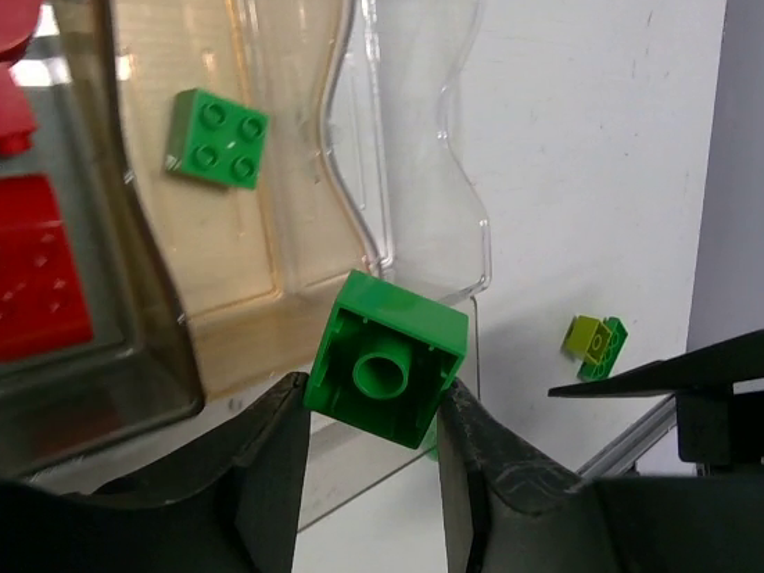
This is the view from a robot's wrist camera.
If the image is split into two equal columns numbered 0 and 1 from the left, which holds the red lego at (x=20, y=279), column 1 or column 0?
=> column 0
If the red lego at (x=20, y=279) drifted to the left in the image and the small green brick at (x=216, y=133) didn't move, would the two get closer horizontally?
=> no
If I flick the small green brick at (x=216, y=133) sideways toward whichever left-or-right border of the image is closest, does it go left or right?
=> left
